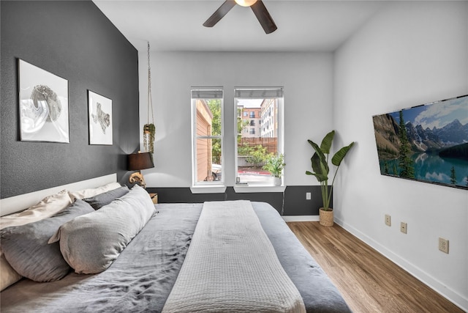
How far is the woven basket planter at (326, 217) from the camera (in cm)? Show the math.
Edge pixels: (328, 208), (328, 226)
Real size ~ 30.2 cm
Apparent size = 226 - 208 = 18 px
Focal length ~ 220 px
Depth = focal length * real size / apparent size = 220 * 30.2 / 18 = 369.1 cm
